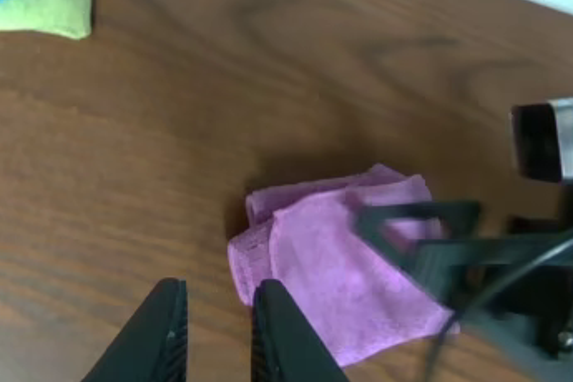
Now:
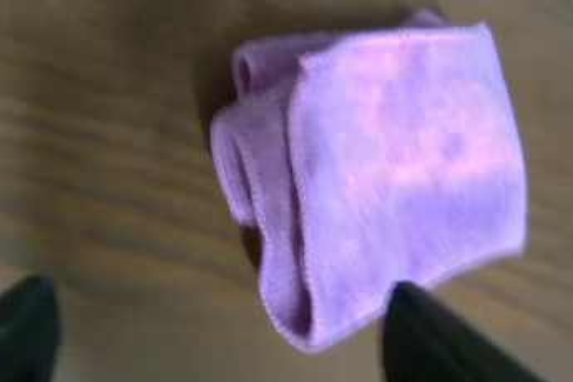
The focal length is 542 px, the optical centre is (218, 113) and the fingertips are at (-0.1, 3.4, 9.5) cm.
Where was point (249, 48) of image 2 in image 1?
[255, 196]
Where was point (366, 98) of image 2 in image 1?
[326, 229]
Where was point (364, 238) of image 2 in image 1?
[326, 319]
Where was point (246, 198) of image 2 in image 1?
[246, 289]
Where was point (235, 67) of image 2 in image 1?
[247, 206]
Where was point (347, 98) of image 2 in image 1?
[312, 229]
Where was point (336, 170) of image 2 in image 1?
[304, 274]
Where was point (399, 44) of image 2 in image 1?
[347, 195]
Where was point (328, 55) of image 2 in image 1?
[294, 207]
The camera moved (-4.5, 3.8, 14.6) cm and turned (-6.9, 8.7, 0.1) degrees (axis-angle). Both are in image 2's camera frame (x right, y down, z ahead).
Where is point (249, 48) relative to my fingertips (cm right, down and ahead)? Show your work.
Match in image 1: (255, 196)
Lens distortion: small
With the camera's turn undone = (255, 196) rotated by (6.9, -8.7, -0.1) degrees = (173, 130)
Shift in y = 130 - 48 = 82 px
Pixels from centre = 130 - 113 = 17 px
Depth = (focal length * move down - pixels from centre * move ahead) / shift = (542 * 3.8 - 17 * 14.6) / 82 = (2059.6 - 248.2) / 82 = 1811.4 / 82 = 22.1 cm
Right of the camera = (x - centre x) * depth / focal length = (249 - 218) * 22.1 / 542 = 1.3 cm
Down from the camera = (y - centre y) * depth / focal length = (48 - 113) * 22.1 / 542 = -2.7 cm
Offset = (right, down, depth) - fingertips = (1.3, -2.7, 22.1) - (-0.1, 3.4, 9.5) = (1.4, -6.1, 12.6) cm
Between the fingers? no
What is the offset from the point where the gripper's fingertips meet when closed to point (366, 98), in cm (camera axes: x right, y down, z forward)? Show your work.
Match in image 1: (326, 229)
Lens distortion: small
With the camera's turn undone = (326, 229) rotated by (6.9, -8.7, -0.1) degrees = (241, 160)
Shift in x = 241 - 366 = -125 px
Pixels from centre = 241 - 218 = 23 px
Depth = (focal length * move right - pixels from centre * move ahead) / shift = (542 * (-4.5) - 23 * 14.6) / (-125) = (-2439 - 335.8) / (-125) = -2774.8 / (-125) = 22.2 cm
Right of the camera = (x - centre x) * depth / focal length = (366 - 218) * 22.2 / 542 = 6.1 cm
Down from the camera = (y - centre y) * depth / focal length = (98 - 113) * 22.2 / 542 = -0.6 cm
Offset = (right, down, depth) - fingertips = (6.1, -0.6, 22.2) - (-0.1, 3.4, 9.5) = (6.2, -4.0, 12.7) cm
Between the fingers? no
